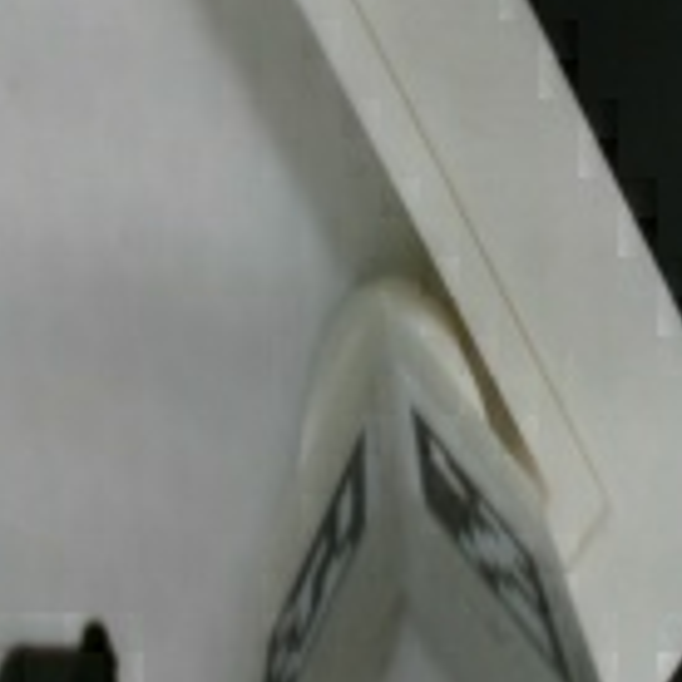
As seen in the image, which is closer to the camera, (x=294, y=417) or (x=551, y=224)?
(x=551, y=224)

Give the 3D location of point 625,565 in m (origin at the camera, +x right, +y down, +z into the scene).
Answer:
(0.050, 0.022, 0.136)

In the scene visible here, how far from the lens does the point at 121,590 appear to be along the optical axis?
6.39 inches

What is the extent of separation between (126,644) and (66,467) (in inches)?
0.93

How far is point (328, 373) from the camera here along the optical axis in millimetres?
145

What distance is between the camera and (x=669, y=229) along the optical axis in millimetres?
153

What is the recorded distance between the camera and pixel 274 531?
6.30 inches

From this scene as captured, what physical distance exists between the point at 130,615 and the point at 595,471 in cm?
9.3

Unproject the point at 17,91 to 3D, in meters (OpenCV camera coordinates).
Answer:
(-0.061, -0.027, 0.152)

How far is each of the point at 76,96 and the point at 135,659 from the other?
0.211ft

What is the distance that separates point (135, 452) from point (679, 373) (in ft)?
0.339

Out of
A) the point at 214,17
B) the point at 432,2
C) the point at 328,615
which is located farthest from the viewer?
the point at 214,17

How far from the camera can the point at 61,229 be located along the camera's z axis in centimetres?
15.5

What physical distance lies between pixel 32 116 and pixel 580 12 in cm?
10.6

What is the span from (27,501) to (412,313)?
0.269 feet

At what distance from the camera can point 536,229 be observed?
129 mm

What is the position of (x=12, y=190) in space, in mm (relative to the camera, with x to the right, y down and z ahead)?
(-63, -16, 154)

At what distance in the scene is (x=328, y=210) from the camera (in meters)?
0.153

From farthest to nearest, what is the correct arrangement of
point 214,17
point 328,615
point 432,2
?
point 214,17, point 432,2, point 328,615

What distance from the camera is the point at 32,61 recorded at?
0.152m

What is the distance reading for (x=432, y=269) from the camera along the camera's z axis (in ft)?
0.500

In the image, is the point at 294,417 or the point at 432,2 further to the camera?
the point at 294,417
